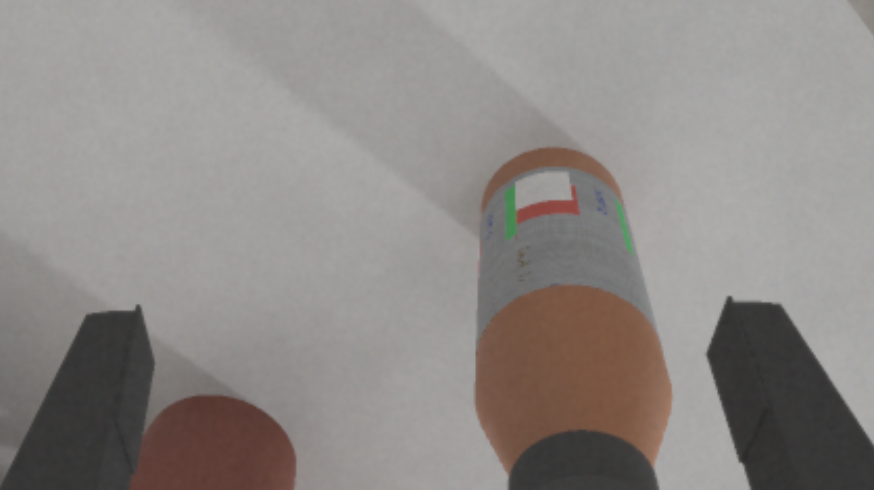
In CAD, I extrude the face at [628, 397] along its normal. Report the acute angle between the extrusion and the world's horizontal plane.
19 deg

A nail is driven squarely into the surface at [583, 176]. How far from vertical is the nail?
89 deg

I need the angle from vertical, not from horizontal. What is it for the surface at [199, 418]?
6 deg

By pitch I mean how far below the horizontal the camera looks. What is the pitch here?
62 deg

